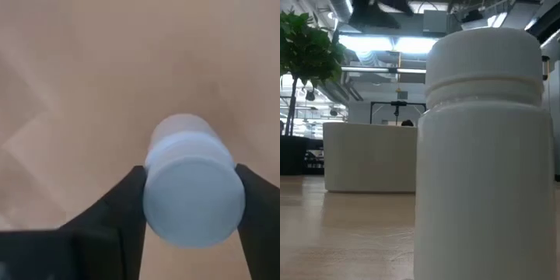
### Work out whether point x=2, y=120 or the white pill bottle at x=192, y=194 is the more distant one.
point x=2, y=120

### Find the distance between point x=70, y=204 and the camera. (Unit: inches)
8.1

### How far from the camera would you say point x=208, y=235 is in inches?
3.4

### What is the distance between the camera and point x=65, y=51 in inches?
6.6

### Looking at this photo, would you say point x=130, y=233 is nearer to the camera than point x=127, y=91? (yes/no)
yes

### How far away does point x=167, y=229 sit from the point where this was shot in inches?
3.5

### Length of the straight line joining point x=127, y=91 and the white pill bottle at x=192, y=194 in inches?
3.9

